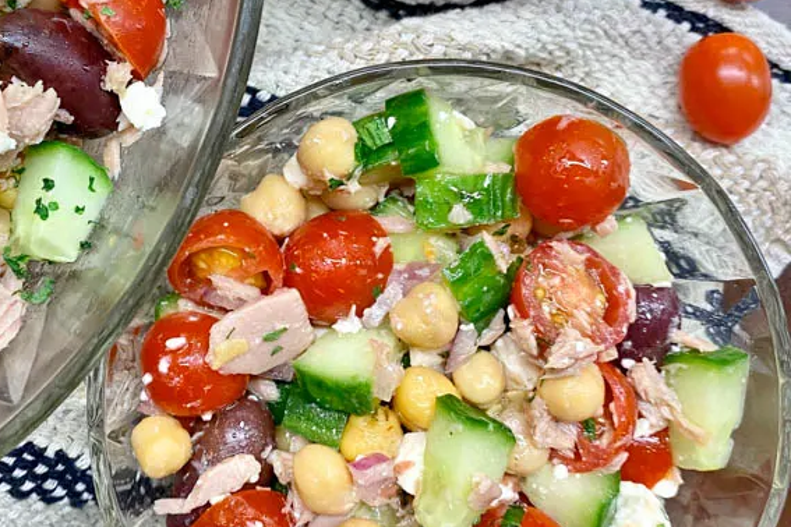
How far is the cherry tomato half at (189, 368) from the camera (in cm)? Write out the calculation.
Opposite edges: (191, 311), (191, 419)
Physical size ≈ 2.4 cm
Size in pixels = 419 - 311 = 108 px
Focal length ≈ 1160 px
Depth = focal length * physical size / size in pixels = 1160 * 2.4 / 108 = 25.8 cm
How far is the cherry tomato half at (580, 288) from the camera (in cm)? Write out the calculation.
Opposite edges: (511, 294), (634, 294)
Physical size ≈ 2.8 cm
Size in pixels = 634 - 511 = 123 px
Depth = focal length * physical size / size in pixels = 1160 * 2.8 / 123 = 26.4 cm
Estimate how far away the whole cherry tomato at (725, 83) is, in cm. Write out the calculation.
Opposite edges: (725, 32), (725, 146)
Physical size ≈ 3.0 cm
Size in pixels = 146 - 32 = 114 px
Depth = focal length * physical size / size in pixels = 1160 * 3.0 / 114 = 30.5 cm
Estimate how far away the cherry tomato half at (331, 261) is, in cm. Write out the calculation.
Opposite edges: (331, 211), (331, 324)
Physical size ≈ 2.5 cm
Size in pixels = 324 - 211 = 113 px
Depth = focal length * physical size / size in pixels = 1160 * 2.5 / 113 = 25.7 cm
